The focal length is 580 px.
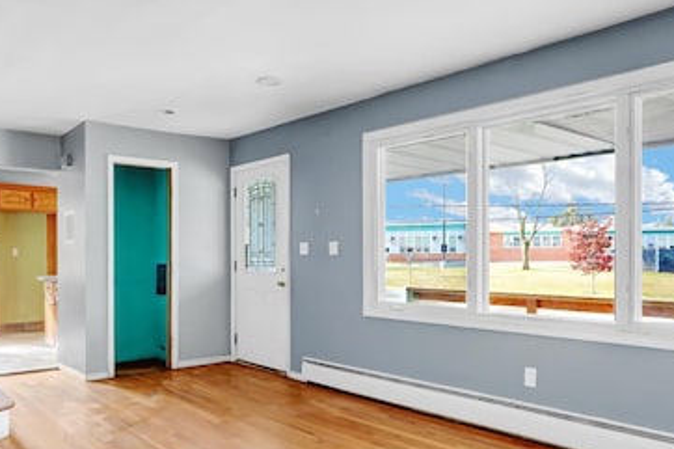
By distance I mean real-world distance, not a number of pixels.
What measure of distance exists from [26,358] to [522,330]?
17.4 ft

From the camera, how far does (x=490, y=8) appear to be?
3.15 metres

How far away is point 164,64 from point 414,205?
6.97 feet

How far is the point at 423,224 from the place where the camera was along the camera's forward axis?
179 inches

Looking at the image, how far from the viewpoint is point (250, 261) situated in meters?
6.17

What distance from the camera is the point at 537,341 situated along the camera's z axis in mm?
3698

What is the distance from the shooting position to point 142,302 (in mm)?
6408

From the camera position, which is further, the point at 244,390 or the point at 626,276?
the point at 244,390

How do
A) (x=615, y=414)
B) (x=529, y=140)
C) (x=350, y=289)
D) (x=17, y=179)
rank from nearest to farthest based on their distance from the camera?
1. (x=615, y=414)
2. (x=529, y=140)
3. (x=350, y=289)
4. (x=17, y=179)

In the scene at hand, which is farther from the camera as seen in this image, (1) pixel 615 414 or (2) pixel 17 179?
(2) pixel 17 179

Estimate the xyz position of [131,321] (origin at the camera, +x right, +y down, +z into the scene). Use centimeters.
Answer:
(-232, 110, 631)

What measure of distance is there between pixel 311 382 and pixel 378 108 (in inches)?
98.4

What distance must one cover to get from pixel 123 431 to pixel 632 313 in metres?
3.24

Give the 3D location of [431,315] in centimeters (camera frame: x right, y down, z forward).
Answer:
(69, 69, 432)

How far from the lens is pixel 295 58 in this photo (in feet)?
12.6

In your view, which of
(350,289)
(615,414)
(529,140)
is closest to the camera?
(615,414)

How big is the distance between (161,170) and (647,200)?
494 cm

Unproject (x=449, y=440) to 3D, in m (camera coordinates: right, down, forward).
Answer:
(0.71, 1.38, 3.66)

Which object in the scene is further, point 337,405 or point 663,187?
point 337,405

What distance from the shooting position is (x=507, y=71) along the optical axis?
3.95 meters

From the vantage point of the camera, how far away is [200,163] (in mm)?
6188

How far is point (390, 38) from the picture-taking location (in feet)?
11.6

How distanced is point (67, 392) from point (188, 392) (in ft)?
3.45
